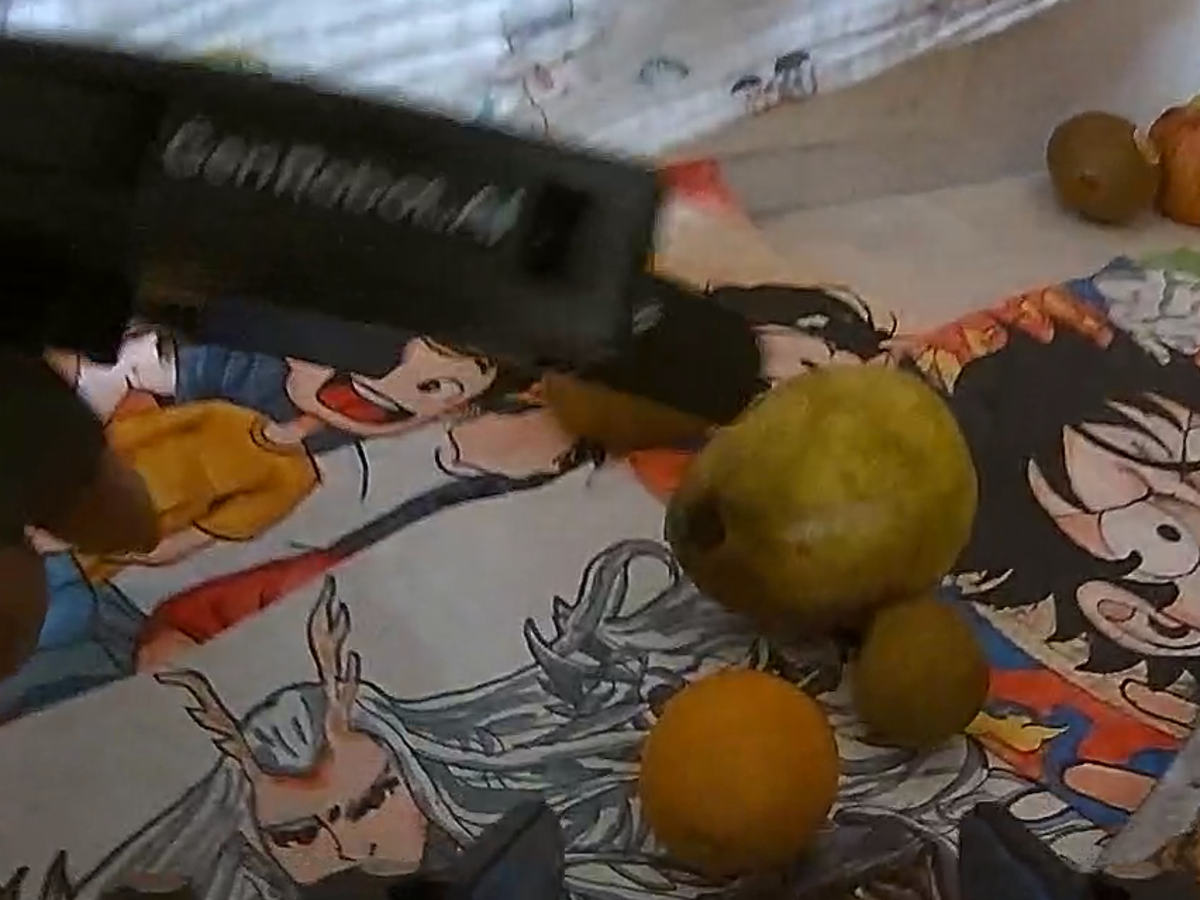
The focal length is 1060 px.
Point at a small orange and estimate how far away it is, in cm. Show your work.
Pixel: (741, 759)
Opposite edges: (739, 669), (739, 872)
Size in the image = 872 - 669 = 203 px
Real size ~ 3.3 cm
Depth = focal length * real size / size in the image = 1060 * 3.3 / 203 = 17.2 cm
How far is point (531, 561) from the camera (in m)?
0.222
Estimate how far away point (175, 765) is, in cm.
17.4
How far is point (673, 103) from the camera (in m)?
0.329
